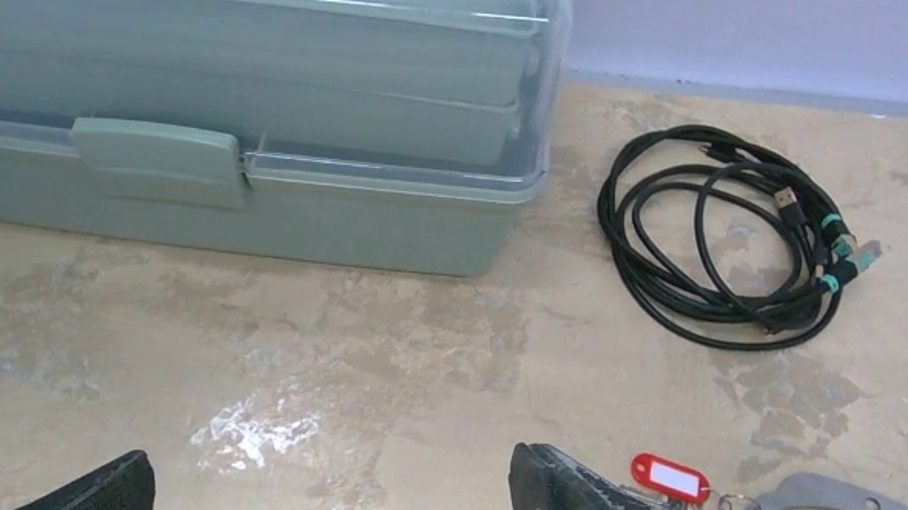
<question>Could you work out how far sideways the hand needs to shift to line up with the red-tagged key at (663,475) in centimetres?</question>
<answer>18.5 cm to the right</answer>
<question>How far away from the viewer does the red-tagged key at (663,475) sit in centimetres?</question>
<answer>40.7 cm</answer>
